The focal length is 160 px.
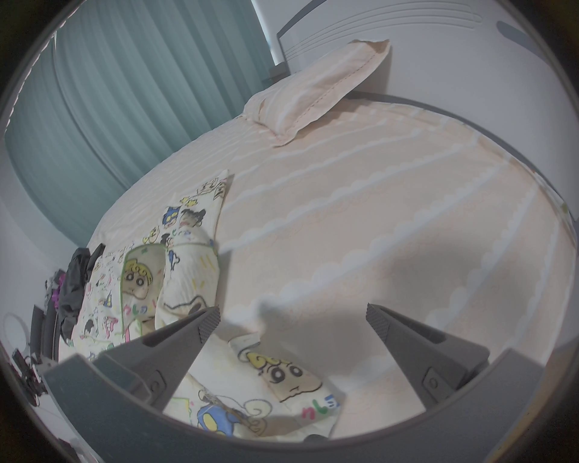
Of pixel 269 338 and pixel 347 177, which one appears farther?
pixel 347 177

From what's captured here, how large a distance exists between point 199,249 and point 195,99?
1466mm

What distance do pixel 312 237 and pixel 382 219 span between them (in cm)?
7.2

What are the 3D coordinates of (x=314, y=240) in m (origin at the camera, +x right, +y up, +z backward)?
(0.024, -0.008, -0.148)

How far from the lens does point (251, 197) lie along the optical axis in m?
0.216

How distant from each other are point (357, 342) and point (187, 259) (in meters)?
0.149

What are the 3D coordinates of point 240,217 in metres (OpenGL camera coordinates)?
(-0.063, 0.019, -0.197)

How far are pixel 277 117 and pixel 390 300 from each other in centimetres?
40.6

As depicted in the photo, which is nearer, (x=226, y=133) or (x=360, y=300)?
(x=360, y=300)

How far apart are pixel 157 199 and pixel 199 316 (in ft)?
1.567

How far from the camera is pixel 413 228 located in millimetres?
125

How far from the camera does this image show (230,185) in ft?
0.839

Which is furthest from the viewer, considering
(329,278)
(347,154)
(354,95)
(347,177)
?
(354,95)

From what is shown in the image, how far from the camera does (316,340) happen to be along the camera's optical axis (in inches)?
3.79

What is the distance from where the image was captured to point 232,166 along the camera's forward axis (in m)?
0.302

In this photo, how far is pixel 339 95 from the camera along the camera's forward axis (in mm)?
297

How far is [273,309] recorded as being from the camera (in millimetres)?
118

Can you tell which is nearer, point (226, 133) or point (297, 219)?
point (297, 219)

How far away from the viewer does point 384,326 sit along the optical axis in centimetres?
6.5

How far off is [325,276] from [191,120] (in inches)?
60.38

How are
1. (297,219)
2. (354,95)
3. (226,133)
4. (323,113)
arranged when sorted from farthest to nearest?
(226,133)
(354,95)
(323,113)
(297,219)

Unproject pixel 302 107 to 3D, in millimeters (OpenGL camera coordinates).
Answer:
(32, 293, -307)

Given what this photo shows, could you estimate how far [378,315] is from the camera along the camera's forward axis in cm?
7.2
